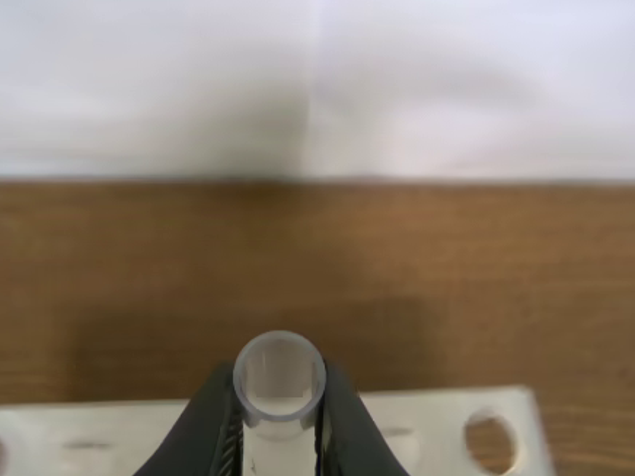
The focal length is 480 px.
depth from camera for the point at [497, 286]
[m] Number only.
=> 0.277
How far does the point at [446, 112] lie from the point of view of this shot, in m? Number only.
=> 0.256
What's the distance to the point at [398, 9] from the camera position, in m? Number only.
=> 0.201
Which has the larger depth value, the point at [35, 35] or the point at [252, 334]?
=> point at [252, 334]
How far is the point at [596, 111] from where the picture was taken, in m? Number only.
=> 0.260
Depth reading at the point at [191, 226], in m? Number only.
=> 0.282
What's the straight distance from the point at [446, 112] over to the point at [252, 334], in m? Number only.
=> 0.155
